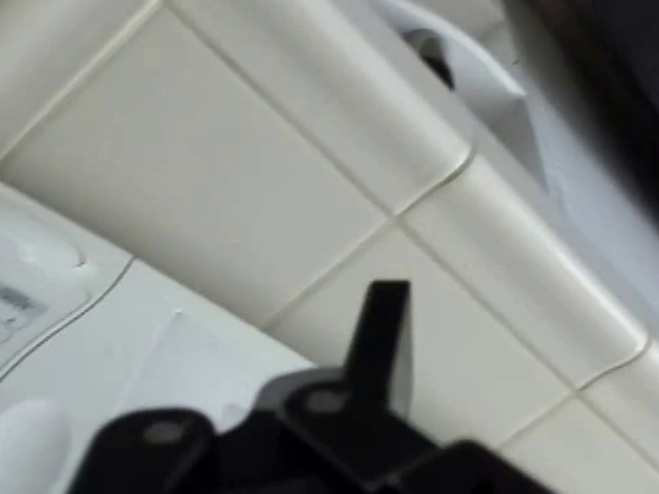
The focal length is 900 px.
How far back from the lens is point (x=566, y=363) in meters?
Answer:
0.496
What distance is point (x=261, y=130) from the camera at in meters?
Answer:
0.444
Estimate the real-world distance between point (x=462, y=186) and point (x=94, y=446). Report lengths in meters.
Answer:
0.352
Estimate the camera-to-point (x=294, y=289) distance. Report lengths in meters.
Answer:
0.489
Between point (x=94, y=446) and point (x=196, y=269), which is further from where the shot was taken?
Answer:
point (x=196, y=269)
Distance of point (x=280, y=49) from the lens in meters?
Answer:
0.423
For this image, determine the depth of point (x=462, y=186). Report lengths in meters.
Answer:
0.446
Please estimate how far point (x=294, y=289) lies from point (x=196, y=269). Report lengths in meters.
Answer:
0.051
